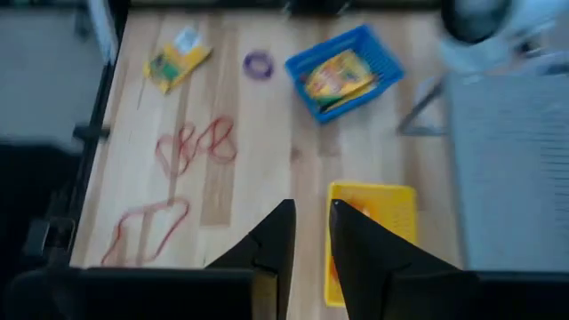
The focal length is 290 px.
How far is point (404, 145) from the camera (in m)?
0.463
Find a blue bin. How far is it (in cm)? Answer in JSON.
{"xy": [358, 40], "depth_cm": 48.3}
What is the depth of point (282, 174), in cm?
45.2
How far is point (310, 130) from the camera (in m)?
0.474
